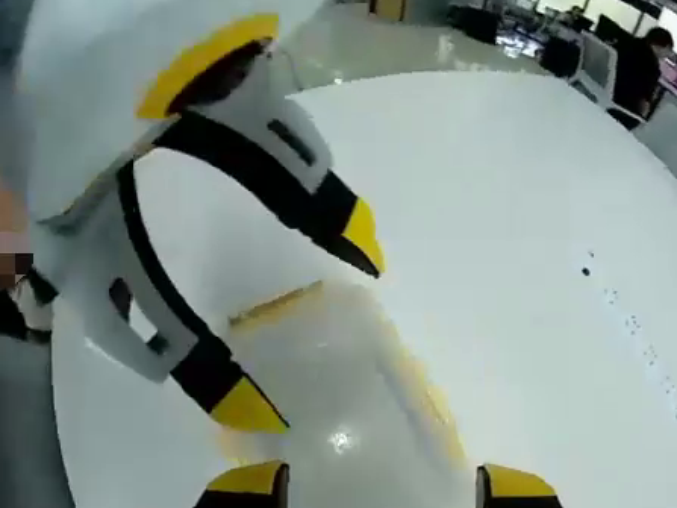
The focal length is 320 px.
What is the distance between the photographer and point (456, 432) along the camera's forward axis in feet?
0.630

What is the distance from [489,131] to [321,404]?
1.447 feet

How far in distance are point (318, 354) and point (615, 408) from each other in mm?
275

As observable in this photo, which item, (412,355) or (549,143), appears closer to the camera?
(412,355)

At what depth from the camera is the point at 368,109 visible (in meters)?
0.459

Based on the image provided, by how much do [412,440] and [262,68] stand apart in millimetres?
231

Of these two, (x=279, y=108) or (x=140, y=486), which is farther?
(x=140, y=486)

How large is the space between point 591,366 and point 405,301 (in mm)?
187

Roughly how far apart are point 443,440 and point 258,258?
222 millimetres

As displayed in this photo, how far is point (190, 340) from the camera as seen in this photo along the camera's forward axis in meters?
0.093

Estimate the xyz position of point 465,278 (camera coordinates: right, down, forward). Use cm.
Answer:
(11.3, 2.0, 27.0)

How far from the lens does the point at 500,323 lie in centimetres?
24.2

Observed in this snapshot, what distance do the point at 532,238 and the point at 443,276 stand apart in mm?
122

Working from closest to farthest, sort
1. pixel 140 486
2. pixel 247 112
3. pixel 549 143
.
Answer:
pixel 247 112
pixel 140 486
pixel 549 143

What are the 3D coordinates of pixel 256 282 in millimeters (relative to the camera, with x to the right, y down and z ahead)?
(-73, 24, 279)

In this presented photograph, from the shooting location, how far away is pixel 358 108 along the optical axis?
46.3cm

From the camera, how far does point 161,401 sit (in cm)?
21.9

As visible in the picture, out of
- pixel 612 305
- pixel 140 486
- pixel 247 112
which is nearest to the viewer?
pixel 247 112

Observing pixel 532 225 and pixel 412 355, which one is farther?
pixel 532 225

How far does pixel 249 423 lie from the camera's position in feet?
0.365

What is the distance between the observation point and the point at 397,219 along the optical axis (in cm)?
31.5

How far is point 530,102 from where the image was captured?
0.520 metres

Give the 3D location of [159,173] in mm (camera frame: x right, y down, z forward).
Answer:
(-261, -127, 407)
